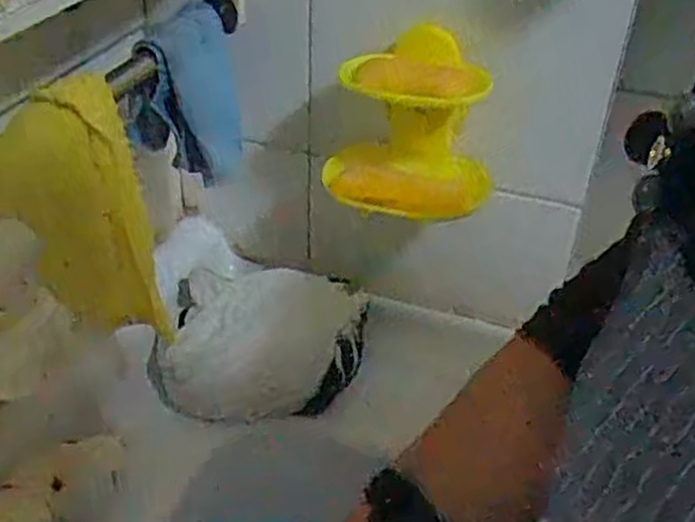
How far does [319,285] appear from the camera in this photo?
70.2cm

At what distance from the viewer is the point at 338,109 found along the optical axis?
69.2 cm

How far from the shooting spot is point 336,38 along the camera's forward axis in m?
0.670

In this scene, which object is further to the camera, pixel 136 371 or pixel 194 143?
pixel 136 371

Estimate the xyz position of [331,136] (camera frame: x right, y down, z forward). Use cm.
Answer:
(-1.5, -11.6, 71.0)

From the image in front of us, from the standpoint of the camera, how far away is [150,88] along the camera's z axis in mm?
522

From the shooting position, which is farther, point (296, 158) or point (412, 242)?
point (412, 242)

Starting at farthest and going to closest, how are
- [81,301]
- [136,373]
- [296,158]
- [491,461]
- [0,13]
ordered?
[296,158] > [136,373] > [81,301] > [491,461] > [0,13]

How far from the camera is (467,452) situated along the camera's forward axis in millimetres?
456

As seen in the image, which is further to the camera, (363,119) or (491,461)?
(363,119)

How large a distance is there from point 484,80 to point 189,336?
1.043 ft

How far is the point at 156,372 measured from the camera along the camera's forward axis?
63.1 centimetres

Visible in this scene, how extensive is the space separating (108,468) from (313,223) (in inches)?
11.82

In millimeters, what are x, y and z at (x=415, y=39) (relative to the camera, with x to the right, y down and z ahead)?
(53, -173, 594)

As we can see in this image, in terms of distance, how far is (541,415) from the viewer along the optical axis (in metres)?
0.455

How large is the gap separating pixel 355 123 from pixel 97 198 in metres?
0.302

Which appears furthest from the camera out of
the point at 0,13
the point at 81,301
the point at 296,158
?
the point at 296,158

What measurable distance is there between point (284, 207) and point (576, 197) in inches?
10.72

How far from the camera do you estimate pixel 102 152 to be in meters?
0.458

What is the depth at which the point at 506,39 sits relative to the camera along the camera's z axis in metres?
0.618

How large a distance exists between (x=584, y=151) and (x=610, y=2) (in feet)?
0.379

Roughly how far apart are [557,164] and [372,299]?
7.93 inches

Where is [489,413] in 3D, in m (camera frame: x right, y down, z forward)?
(0.085, 0.091, 0.460)
